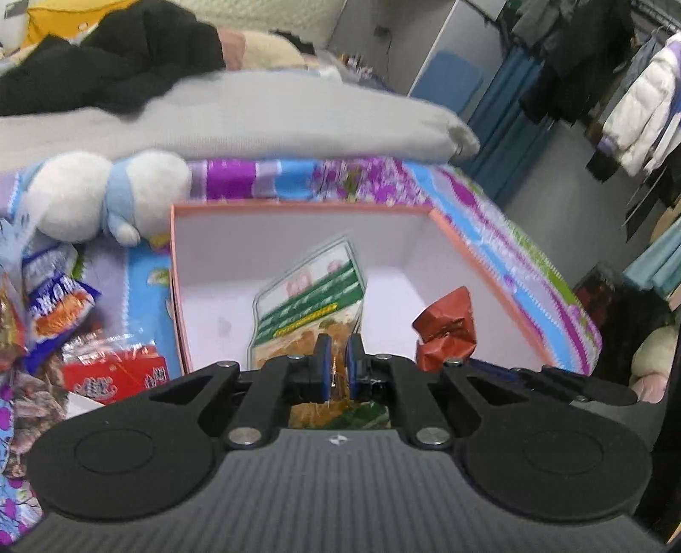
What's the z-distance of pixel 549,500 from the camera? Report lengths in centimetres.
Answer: Pixel 549,500 sits about 3.4 cm away.
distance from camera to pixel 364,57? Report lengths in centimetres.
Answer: Pixel 364,57 sits about 182.9 cm away.
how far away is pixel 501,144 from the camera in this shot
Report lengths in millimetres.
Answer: About 2036 mm.
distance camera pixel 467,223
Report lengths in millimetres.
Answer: 713 mm or so.
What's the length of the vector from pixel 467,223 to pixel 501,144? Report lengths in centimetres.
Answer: About 179.4 cm, straight-line.
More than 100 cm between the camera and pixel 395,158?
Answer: no
